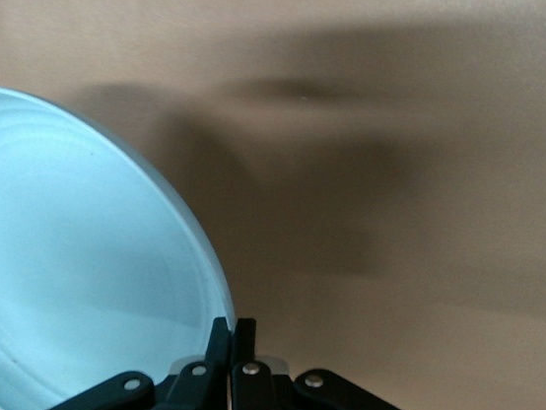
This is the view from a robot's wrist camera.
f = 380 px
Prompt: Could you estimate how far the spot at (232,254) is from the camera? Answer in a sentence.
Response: The spot at (232,254) sits 0.251 m from the camera.

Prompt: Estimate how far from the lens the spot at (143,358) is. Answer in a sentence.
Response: Measured from the camera, the spot at (143,358) is 0.205 m away.

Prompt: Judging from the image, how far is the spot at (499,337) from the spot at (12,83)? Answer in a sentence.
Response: As the crow flies, the spot at (499,337) to the spot at (12,83) is 0.354 m.

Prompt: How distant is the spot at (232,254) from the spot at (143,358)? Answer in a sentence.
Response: The spot at (232,254) lies at a distance from the spot at (143,358) of about 0.081 m.

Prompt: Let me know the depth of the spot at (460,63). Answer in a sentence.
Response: The camera sees the spot at (460,63) at a depth of 0.163 m.

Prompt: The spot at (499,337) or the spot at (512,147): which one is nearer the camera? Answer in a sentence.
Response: The nearer to the camera, of the spot at (499,337) and the spot at (512,147), is the spot at (512,147).

